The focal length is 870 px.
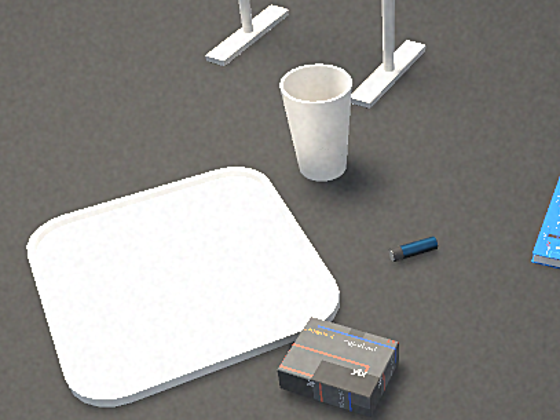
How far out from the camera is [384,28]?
3.642 ft

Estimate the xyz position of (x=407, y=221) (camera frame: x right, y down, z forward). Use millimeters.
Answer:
(138, 11, 937)

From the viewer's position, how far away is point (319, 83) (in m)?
0.991

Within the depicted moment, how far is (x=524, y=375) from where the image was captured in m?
0.760

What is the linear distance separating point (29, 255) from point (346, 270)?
0.324 meters

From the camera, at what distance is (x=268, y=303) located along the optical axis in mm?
859

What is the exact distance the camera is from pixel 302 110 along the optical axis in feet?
3.067

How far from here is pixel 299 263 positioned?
0.898 metres

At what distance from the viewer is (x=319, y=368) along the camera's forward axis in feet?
2.486

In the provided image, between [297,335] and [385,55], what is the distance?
1.523 feet

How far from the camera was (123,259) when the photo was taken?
3.047 feet

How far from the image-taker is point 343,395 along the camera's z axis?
2.436ft

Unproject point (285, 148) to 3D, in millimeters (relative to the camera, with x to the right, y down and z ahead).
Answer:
(7, -74, 1059)

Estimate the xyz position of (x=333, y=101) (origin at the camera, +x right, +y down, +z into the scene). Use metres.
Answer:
(0.057, -0.115, 0.925)

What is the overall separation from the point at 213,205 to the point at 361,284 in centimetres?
20.5
